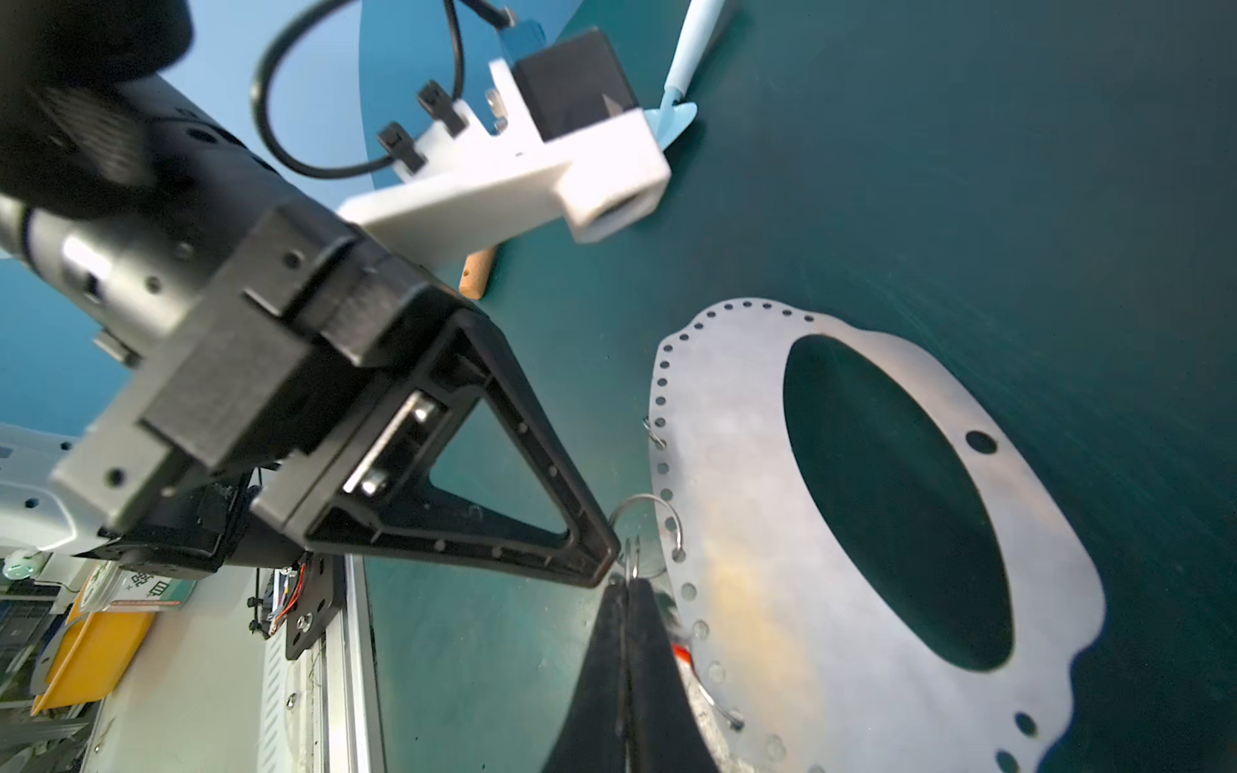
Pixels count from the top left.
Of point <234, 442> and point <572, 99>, point <572, 99> is lower.
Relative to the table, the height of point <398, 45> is 4.8 inches.
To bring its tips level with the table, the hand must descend 4.2 inches.
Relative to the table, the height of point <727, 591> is 2.6 inches.
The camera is 7.6 inches above the table.
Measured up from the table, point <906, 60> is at 0.0 inches.
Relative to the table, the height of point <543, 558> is 3.8 inches.
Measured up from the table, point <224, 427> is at 6.9 inches.
